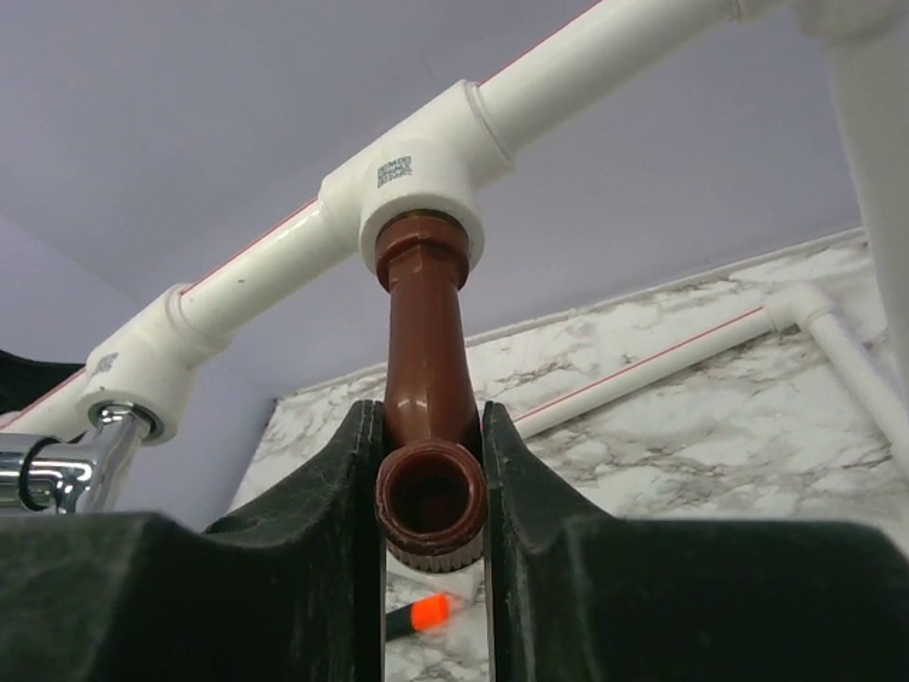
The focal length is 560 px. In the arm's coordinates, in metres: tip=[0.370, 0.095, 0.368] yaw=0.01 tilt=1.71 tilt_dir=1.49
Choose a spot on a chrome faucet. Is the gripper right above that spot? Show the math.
Chrome faucet: pixel (77, 479)
Spot straight below the gripper: below the picture
Gap right in the picture ≈ -0.134 m
Gap up in the picture ≈ 0.015 m
Picture right, in the arm's axes = (cos(yaw), sin(yaw)) = (cos(0.01), sin(0.01)) = (1.000, 0.010)
Picture up, in the arm's axes = (-sin(yaw), cos(yaw)) = (-0.010, 1.000)
Move = gap right × picture right + gap up × picture up = -0.134 × (1.000, 0.010) + 0.015 × (-0.010, 1.000) = (-0.134, 0.014) m
New position = tip + move = (0.370, 0.095) + (-0.134, 0.014) = (0.236, 0.109) m
Length of the move = √((-0.134)² + 0.014²) = 0.135 m
Lined up (within 0.02 m)? 0.135 ≥ 0.02, so no
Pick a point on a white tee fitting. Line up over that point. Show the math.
White tee fitting: pixel (144, 368)
Spot straight below the gripper: below the picture
Gap right in the picture ≈ -0.117 m
Gap up in the picture ≈ 0.057 m
Picture right, in the arm's axes = (cos(yaw), sin(yaw)) = (cos(0.01), sin(0.01)) = (1.000, 0.010)
Picture up, in the arm's axes = (-sin(yaw), cos(yaw)) = (-0.010, 1.000)
Move = gap right × picture right + gap up × picture up = -0.117 × (1.000, 0.010) + 0.057 × (-0.010, 1.000) = (-0.118, 0.056) m
New position = tip + move = (0.370, 0.095) + (-0.118, 0.056) = (0.252, 0.151) m
Length of the move = √((-0.118)² + 0.056²) = 0.131 m
Already lined up (within 0.02 m)? 0.131 ≥ 0.02, so no
